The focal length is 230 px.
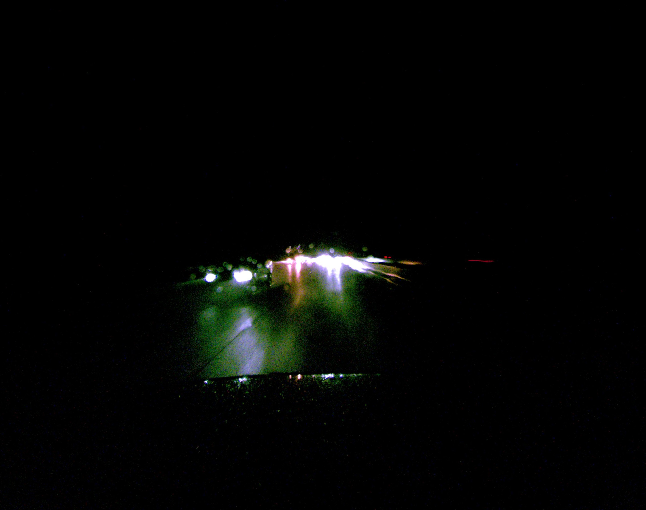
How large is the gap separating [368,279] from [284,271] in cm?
1249

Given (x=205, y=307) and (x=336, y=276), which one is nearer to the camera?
(x=205, y=307)

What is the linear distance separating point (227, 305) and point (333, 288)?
16.6 ft

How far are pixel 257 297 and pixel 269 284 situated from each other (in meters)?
2.18

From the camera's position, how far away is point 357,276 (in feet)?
55.8

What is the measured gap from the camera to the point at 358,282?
13.2 metres

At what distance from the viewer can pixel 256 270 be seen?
9803 mm

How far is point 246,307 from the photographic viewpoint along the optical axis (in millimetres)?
7600

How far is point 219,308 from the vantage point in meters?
7.98

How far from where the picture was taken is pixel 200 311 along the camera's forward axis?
24.1ft

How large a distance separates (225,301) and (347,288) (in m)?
5.31

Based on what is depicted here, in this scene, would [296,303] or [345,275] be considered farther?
[345,275]

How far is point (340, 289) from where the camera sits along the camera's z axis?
418 inches

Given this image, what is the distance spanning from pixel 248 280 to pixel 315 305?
3.03 m

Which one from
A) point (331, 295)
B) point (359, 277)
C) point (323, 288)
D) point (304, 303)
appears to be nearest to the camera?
point (304, 303)

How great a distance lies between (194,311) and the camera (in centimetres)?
730

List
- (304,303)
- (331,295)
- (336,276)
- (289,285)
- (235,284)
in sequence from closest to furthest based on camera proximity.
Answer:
1. (304,303)
2. (235,284)
3. (331,295)
4. (289,285)
5. (336,276)

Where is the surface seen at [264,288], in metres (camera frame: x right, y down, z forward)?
(-3.04, 1.74, 11.83)

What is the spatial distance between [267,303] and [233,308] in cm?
114

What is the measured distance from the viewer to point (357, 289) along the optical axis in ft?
34.7

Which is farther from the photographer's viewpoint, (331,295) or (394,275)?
(394,275)

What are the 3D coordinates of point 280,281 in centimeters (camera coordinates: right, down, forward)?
(-287, 176, 1527)

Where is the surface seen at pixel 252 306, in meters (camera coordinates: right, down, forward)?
(-2.41, 1.76, 7.75)
